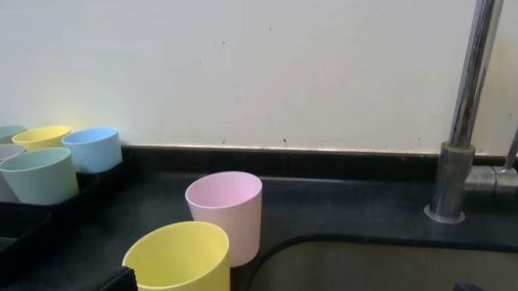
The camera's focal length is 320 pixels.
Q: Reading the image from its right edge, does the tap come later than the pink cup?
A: No
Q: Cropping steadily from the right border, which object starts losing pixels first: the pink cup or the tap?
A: The tap
